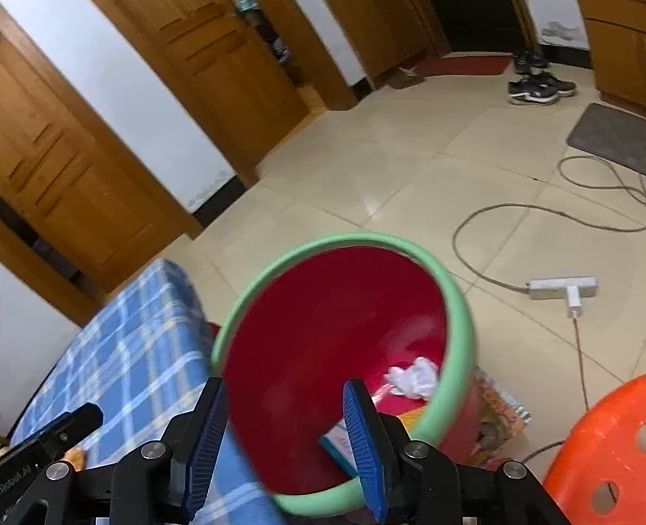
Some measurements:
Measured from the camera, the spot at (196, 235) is 1.90 m away.
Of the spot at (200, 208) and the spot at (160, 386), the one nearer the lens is the spot at (160, 386).
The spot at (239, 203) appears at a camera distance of 1.91 m.
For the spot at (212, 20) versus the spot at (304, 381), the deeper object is the spot at (212, 20).
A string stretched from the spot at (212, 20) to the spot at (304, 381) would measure 2.34 m.
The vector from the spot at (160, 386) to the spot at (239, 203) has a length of 1.73 m.
